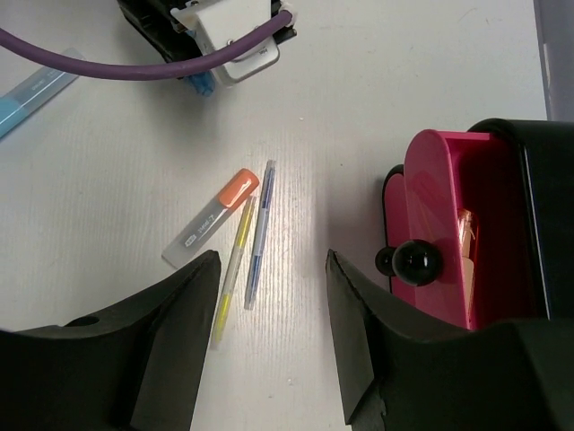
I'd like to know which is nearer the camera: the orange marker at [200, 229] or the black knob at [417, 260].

the black knob

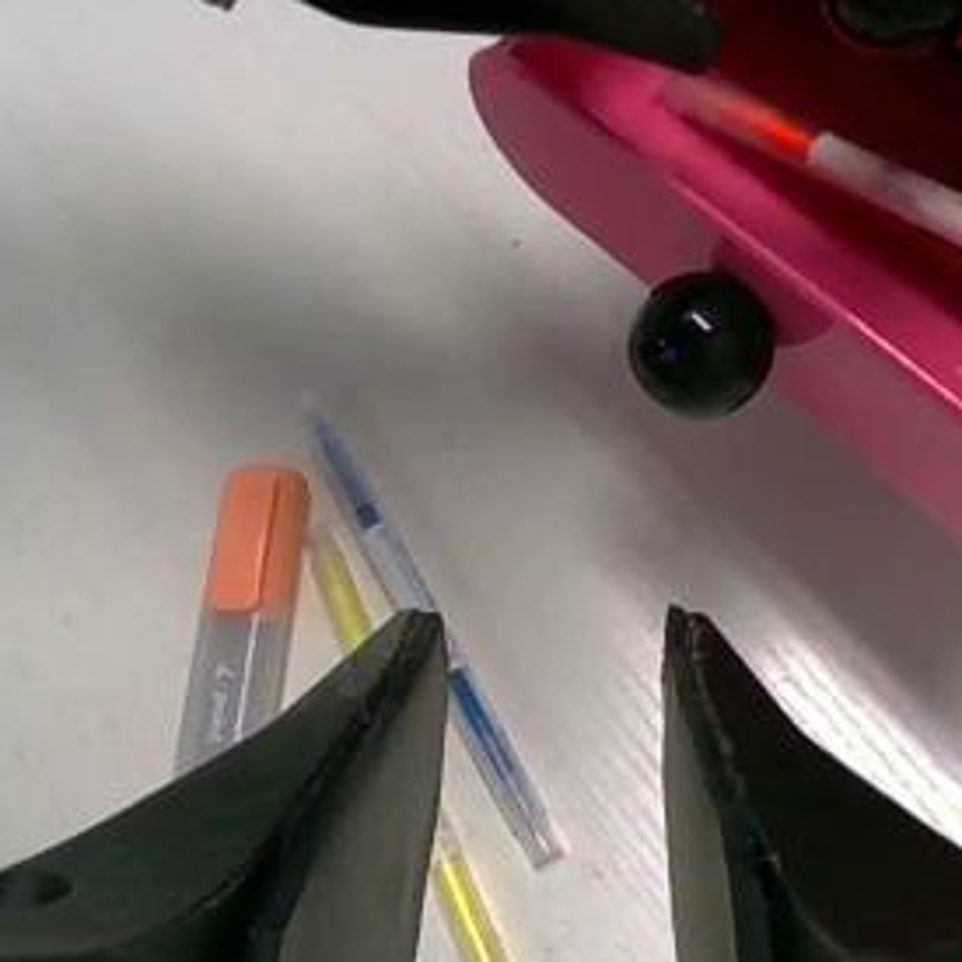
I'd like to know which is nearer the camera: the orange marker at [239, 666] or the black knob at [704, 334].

the black knob

